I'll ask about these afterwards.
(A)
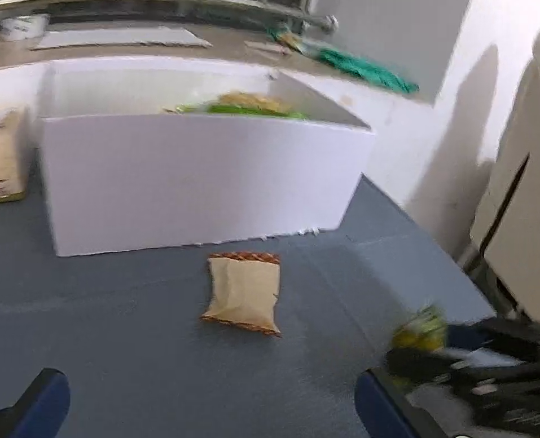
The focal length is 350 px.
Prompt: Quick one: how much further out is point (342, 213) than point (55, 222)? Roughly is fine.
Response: roughly 15 cm

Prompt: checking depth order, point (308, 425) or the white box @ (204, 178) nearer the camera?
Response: point (308, 425)

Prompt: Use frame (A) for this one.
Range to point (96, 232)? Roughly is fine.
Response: roughly 24 cm

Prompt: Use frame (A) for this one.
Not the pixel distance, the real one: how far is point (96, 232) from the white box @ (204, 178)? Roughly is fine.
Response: roughly 9 cm

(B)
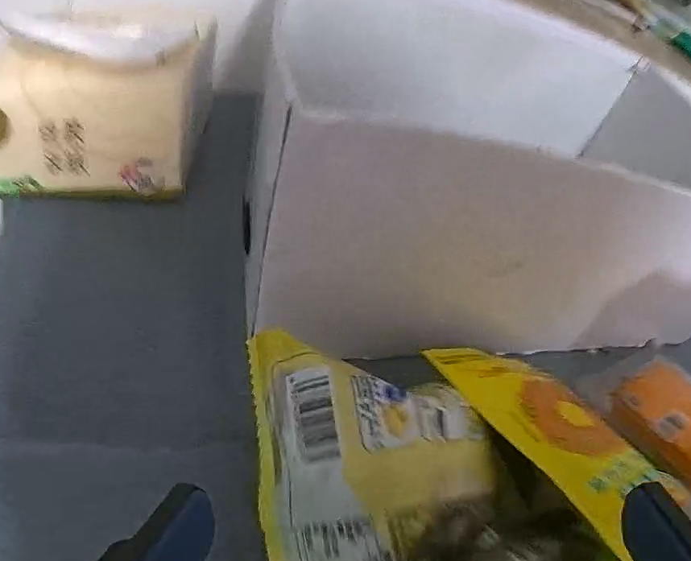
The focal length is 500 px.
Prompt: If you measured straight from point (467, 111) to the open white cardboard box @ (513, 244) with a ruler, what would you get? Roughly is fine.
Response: roughly 22 cm

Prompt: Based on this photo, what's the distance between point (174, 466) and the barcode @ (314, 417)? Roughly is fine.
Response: roughly 7 cm

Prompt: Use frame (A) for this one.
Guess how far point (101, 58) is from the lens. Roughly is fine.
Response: roughly 34 cm

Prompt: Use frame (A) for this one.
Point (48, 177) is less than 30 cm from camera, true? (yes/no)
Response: yes

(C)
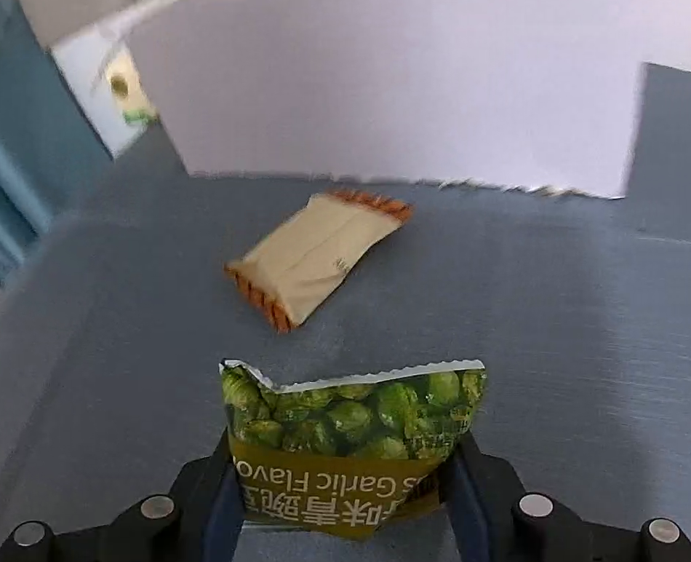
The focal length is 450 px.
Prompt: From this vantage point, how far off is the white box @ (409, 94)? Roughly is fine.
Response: roughly 20 cm

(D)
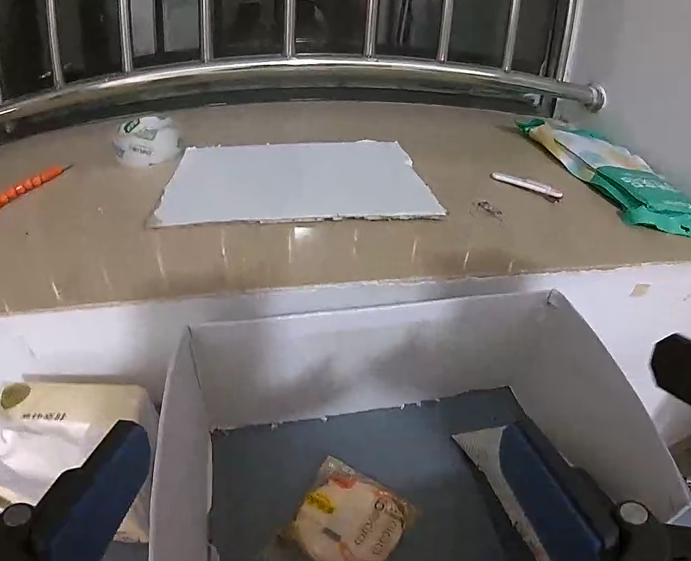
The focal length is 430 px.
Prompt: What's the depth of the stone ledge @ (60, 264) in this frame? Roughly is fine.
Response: roughly 30 cm

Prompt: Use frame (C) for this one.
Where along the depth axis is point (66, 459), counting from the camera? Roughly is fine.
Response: roughly 17 cm

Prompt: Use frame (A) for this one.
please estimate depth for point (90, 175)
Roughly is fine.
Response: roughly 21 cm

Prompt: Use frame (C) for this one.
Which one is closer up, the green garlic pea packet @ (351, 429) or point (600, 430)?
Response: the green garlic pea packet @ (351, 429)

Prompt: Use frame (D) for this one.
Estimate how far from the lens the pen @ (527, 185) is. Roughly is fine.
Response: roughly 46 cm

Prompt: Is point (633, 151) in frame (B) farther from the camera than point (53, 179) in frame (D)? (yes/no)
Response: no

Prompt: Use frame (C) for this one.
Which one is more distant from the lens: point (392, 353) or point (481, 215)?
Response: point (481, 215)

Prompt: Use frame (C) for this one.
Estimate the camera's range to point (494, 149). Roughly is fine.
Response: roughly 21 cm

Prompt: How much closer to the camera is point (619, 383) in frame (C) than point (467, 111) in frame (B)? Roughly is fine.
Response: 21 cm

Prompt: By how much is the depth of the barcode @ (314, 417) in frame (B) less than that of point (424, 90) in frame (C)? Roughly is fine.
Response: 6 cm

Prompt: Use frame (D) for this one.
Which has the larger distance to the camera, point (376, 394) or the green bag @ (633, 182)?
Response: the green bag @ (633, 182)

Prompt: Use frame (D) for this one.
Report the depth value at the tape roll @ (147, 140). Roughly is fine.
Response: roughly 45 cm

